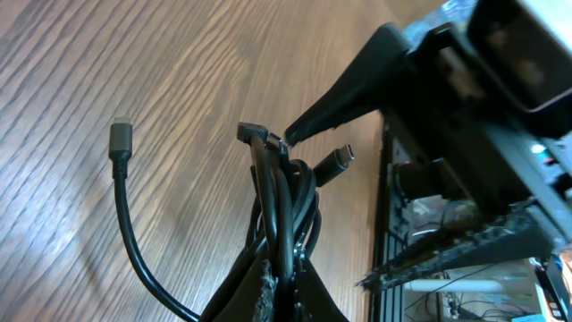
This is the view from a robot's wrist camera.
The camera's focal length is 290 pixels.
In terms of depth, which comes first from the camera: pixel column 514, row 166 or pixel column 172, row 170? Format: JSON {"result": "pixel column 514, row 166"}
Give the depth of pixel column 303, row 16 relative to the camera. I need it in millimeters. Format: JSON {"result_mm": 495}
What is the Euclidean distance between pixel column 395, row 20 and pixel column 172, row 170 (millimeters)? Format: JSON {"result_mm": 782}
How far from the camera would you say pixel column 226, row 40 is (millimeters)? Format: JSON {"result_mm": 362}
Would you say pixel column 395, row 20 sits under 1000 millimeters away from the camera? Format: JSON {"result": true}
